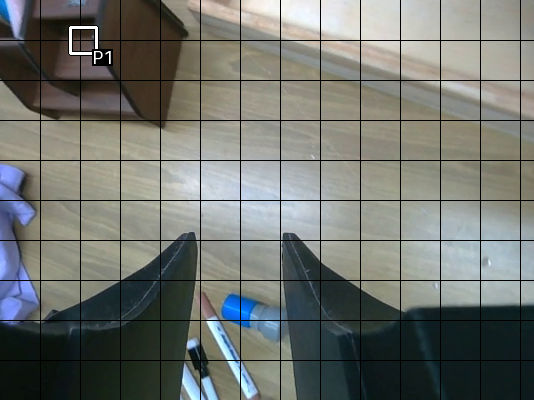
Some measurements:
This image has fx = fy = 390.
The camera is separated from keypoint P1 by 17 in.
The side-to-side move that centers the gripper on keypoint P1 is 7 in to the left.
